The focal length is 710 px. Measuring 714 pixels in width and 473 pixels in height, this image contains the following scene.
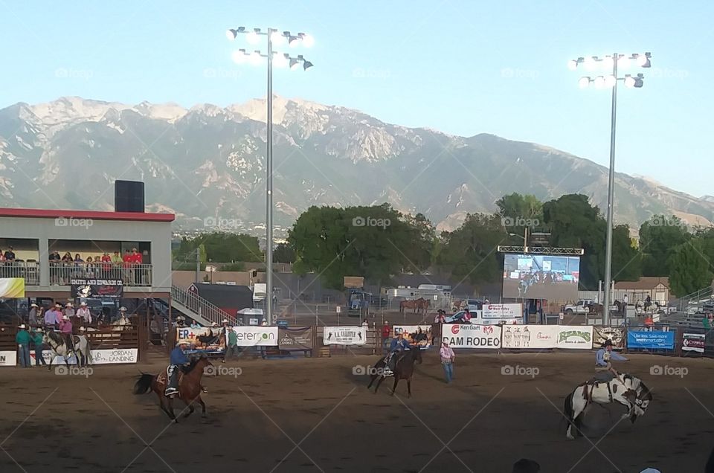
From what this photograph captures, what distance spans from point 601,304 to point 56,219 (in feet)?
134

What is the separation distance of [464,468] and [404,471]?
3.33 ft

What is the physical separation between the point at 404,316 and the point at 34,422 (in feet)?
123

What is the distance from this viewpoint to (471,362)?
2538cm

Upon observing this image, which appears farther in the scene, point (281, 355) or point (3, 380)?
point (281, 355)

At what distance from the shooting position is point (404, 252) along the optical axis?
74188 millimetres

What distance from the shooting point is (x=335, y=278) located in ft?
240

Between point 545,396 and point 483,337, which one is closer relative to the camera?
point 545,396

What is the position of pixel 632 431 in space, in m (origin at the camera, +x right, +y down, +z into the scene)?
(5.67, 4.02, 14.70)

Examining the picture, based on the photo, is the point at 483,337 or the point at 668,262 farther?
the point at 668,262

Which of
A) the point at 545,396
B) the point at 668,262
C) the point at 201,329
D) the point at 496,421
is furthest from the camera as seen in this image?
the point at 668,262

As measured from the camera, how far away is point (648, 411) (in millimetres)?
16953

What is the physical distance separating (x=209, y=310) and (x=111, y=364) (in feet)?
29.4

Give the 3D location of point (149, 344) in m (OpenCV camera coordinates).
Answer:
(-8.15, 4.26, 28.08)

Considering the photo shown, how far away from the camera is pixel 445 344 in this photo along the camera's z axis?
66.6ft

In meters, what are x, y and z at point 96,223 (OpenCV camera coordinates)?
(-10.62, -0.53, 29.08)

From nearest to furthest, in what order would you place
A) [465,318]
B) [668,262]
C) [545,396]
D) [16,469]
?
[16,469], [545,396], [465,318], [668,262]

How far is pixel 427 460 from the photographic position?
12.3 meters

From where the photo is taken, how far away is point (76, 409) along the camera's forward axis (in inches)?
651

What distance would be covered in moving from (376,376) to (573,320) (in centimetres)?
3044

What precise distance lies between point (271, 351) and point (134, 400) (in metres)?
9.15

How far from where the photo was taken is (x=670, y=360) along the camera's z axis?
27484 millimetres

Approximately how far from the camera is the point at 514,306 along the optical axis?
36.4 m
